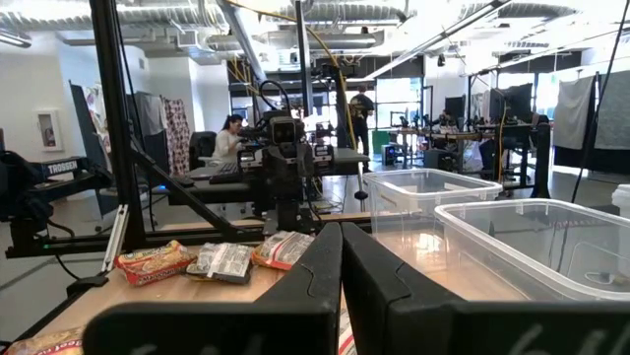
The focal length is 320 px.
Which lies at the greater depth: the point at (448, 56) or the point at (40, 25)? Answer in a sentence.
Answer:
The farther one is the point at (448, 56).
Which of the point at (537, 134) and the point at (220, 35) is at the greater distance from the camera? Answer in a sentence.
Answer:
The point at (220, 35) is farther.
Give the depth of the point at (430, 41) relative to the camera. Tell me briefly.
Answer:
Depth: 5.09 m.
